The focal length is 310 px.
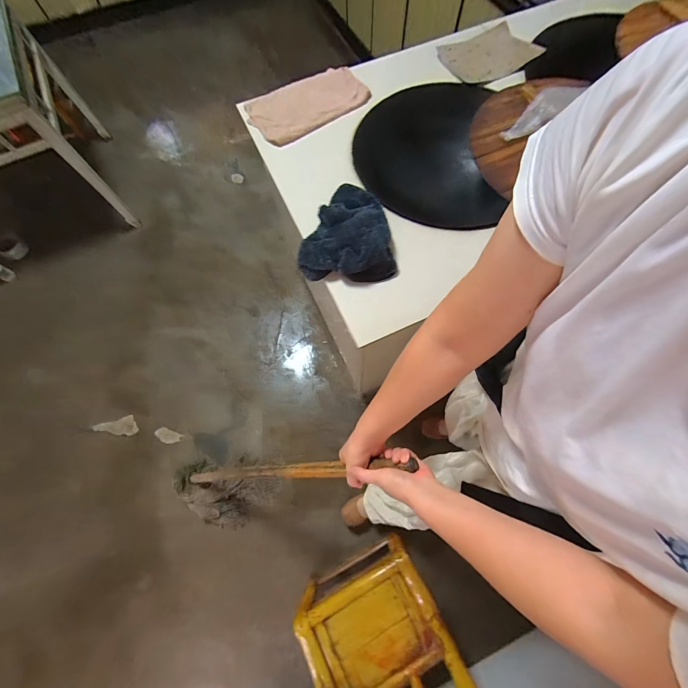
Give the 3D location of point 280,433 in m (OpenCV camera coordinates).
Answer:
(-0.266, 0.377, 1.319)

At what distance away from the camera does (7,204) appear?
140.1 cm

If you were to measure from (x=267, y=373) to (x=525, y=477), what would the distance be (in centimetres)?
115.9

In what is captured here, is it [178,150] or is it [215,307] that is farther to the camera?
[178,150]

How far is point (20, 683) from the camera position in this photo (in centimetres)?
113.7

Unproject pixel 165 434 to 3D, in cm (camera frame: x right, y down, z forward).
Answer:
(-75.5, 38.2, 132.4)

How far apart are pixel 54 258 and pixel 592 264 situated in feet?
7.482

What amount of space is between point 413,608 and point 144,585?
102.2cm

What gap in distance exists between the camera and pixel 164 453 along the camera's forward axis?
1.299 meters

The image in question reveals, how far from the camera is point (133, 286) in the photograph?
1767mm

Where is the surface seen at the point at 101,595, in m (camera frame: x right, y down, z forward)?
(-0.920, 0.954, 1.187)

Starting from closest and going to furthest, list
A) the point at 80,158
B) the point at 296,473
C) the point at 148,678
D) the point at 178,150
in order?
1. the point at 296,473
2. the point at 148,678
3. the point at 80,158
4. the point at 178,150

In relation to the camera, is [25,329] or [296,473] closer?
[296,473]

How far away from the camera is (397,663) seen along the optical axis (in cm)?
83.1

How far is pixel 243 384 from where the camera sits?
4.663ft

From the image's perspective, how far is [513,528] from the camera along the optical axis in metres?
0.343

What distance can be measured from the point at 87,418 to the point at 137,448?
268 mm

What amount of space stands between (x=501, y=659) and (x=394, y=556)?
1.844 ft

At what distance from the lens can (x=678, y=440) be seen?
198 millimetres

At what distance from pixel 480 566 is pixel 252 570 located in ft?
3.770

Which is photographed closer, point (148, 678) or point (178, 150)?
point (148, 678)

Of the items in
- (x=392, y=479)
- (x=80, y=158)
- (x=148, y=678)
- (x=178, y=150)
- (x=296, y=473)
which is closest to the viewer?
(x=392, y=479)

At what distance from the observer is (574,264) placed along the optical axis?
0.231 m
